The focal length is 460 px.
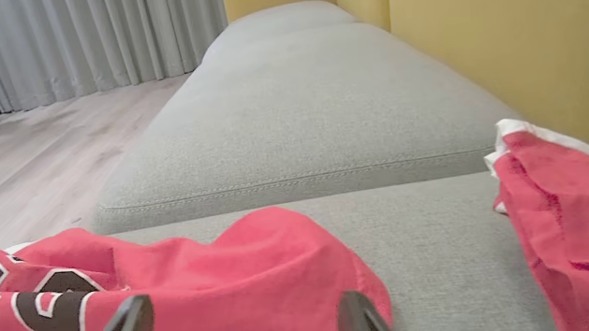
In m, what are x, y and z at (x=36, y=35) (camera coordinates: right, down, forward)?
(-1.901, -0.962, 3.479)

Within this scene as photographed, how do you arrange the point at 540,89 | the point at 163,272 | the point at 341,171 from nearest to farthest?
the point at 163,272, the point at 341,171, the point at 540,89

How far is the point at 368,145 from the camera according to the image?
1.804 ft

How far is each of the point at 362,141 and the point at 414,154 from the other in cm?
5.9

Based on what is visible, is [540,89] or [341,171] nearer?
[341,171]

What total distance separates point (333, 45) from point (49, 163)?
155.1 cm

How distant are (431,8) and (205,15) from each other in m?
2.715

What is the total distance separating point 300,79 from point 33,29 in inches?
133.93

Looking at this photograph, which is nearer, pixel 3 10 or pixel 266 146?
pixel 266 146

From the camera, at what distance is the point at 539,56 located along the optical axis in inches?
24.16

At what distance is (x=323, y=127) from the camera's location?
0.594 metres

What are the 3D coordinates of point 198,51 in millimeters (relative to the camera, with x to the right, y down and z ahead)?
(-713, -817, 3577)

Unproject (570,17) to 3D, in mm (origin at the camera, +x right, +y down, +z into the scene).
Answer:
(284, -149, 551)

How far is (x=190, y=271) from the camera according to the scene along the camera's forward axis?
0.782 feet

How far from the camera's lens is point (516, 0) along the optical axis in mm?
669

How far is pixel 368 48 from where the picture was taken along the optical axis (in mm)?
1009

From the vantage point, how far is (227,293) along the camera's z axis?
197mm

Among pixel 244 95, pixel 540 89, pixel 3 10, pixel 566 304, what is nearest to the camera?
pixel 566 304

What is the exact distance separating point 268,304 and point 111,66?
373.7 cm

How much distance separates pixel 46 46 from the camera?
3.509m

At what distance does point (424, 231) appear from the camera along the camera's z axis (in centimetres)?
29.5

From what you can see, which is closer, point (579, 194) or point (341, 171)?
point (579, 194)

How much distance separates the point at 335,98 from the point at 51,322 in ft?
1.719
